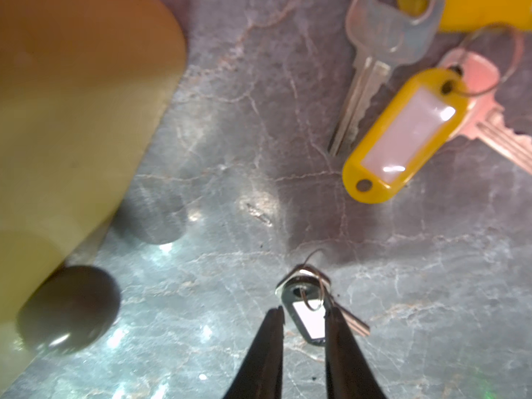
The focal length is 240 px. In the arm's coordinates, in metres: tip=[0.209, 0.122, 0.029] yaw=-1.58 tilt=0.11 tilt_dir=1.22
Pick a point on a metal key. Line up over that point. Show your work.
Metal key: pixel (390, 37)
Going straight down, the gripper lands at: (306, 282)
Offset right in the picture ≈ 0.024 m
Offset up in the picture ≈ 0.092 m
Picture right, in the arm's axes = (cos(yaw), sin(yaw)) = (cos(-1.58), sin(-1.58)) = (-0.009, -1.000)
Picture up, in the arm's axes = (-sin(yaw), cos(yaw)) = (1.000, -0.009)
Move = offset right × picture right + offset up × picture up = 0.024 × (-0.009, -1.000) + 0.092 × (1.000, -0.009) = (0.092, -0.025) m
New position = tip + move = (0.209, 0.122) + (0.092, -0.025) = (0.301, 0.097) m
Distance to move = √(0.092² + (-0.025)²) = 0.095 m
Lined up to begin with (within 0.02 m)? 0.095 ≥ 0.02, so no
